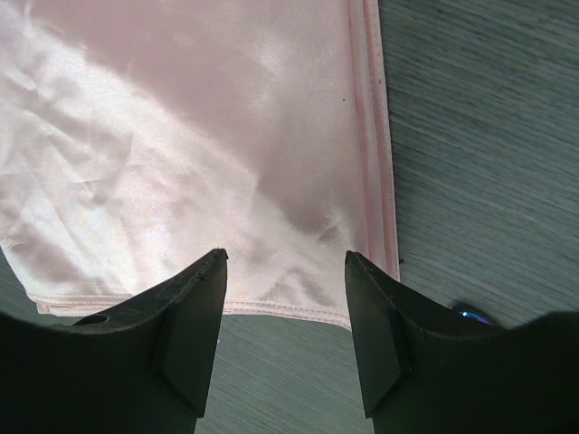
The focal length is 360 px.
- distance camera to the spot at (405, 107) (cm): 14.7
- depth of the spot at (61, 70) (cm): 18.5
- larger camera distance the spot at (334, 116) or the spot at (271, 247): spot at (271, 247)
- distance camera to the spot at (525, 116) (cm): 13.6
- line length the spot at (61, 70) to the spot at (405, 107) (cm): 17.6
- the spot at (109, 132) z-depth (cm): 18.9
